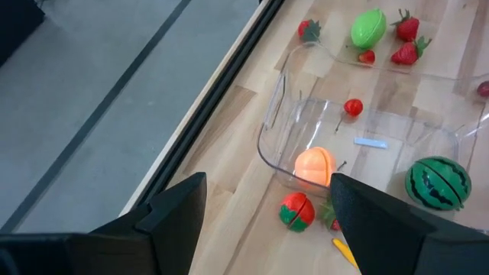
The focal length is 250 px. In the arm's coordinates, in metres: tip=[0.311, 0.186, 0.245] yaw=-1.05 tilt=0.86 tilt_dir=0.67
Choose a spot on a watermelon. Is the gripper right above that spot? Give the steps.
Watermelon: pixel (438, 183)
Going straight down, the gripper lands at: (285, 242)
Error right in the image ~ 0.171 m
Error up in the image ~ 0.051 m
Image right, in the arm's axes = (cos(yaw), sin(yaw)) = (cos(-1.05), sin(-1.05)) = (0.498, -0.867)
Image up, in the arm's axes = (-sin(yaw), cos(yaw)) = (0.867, 0.498)
Move = error right * image right + error up * image up = 0.171 * (0.498, -0.867) + 0.051 * (0.867, 0.498) = (0.129, -0.123) m
Target = tip + move = (0.311, 0.186) + (0.129, -0.123) = (0.440, 0.063) m
Distance to move = sqrt(0.129**2 + (-0.123)**2) = 0.178 m
Lined up (within 0.02 m)? 0.178 >= 0.02, so no
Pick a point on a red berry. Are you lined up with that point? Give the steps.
Red berry: pixel (408, 25)
Going straight down, the gripper lands at: (285, 242)
Error right in the image ~ 0.218 m
Error up in the image ~ 0.312 m
Image right, in the arm's axes = (cos(yaw), sin(yaw)) = (cos(-1.05), sin(-1.05)) = (0.498, -0.867)
Image up, in the arm's axes = (-sin(yaw), cos(yaw)) = (0.867, 0.498)
Move = error right * image right + error up * image up = 0.218 * (0.498, -0.867) + 0.312 * (0.867, 0.498) = (0.379, -0.034) m
Target = tip + move = (0.311, 0.186) + (0.379, -0.034) = (0.690, 0.152) m
Distance to move = sqrt(0.379**2 + (-0.034)**2) = 0.381 m
Lined up (within 0.02 m)? 0.381 >= 0.02, so no
